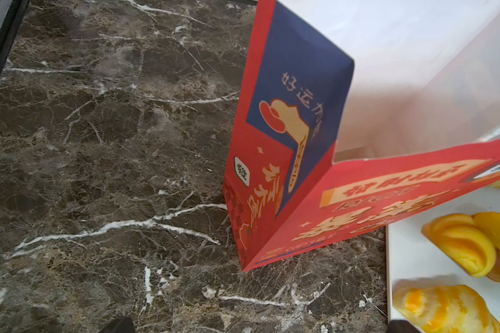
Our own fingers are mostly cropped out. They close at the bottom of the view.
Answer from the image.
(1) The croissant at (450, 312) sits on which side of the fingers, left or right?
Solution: The croissant at (450, 312) is positioned to the gripper's right.
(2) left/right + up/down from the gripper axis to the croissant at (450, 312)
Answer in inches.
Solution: In the gripper's frame, pointing the fingers straight at the croissant at (450, 312) calls for a shift of 9.3 in right and 7.7 in down.
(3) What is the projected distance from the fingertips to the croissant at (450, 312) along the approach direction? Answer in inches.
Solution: The croissant at (450, 312) lies ahead of the gripper tips, along the gripper axis, by 6.3 in.
